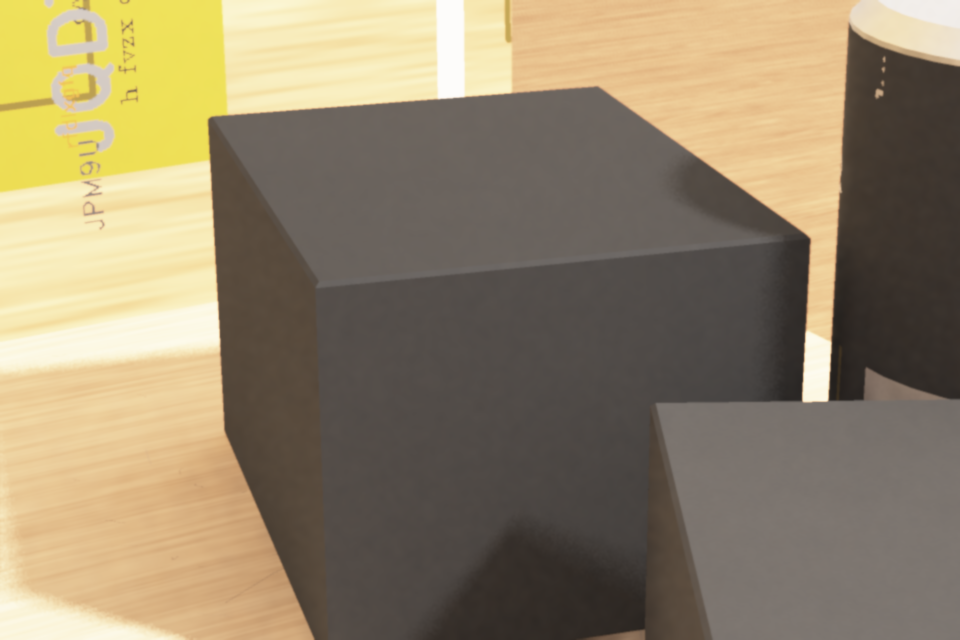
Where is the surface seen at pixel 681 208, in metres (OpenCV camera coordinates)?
(0.036, -0.020, 0.370)

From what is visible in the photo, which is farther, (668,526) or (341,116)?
(341,116)

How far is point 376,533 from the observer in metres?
0.352

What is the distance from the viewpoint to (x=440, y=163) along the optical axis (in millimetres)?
398

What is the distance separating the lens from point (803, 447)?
0.321 metres

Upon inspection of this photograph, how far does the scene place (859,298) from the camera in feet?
1.185

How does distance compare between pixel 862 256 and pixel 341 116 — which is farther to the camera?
pixel 341 116

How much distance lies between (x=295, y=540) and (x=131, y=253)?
238 mm

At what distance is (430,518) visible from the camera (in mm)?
354

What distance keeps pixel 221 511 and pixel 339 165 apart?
77 mm

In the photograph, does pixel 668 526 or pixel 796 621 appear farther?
pixel 668 526

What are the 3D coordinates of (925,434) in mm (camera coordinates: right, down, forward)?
(69, 18, 325)

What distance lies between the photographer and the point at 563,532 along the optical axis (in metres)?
0.362

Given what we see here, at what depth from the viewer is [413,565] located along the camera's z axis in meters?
0.356

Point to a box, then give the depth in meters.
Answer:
(480, 349), 0.346 meters

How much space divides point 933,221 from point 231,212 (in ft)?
0.471

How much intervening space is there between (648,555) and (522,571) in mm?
28

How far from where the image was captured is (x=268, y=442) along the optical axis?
398 millimetres
